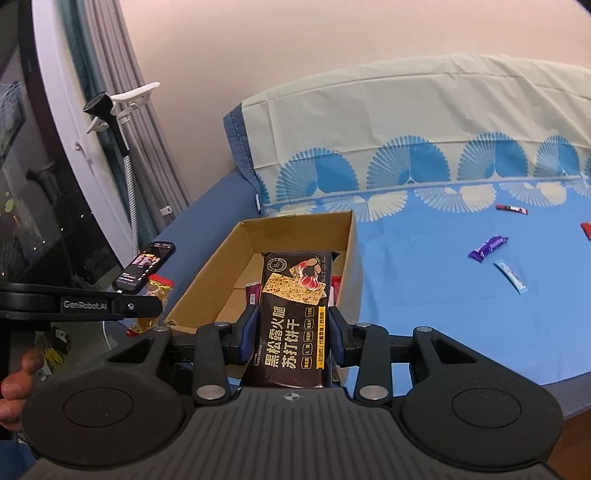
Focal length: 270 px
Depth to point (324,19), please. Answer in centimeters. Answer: 72.2
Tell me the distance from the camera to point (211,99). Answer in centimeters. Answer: 100.2
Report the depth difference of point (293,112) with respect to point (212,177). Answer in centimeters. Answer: -40.3
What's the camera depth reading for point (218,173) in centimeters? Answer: 120.2
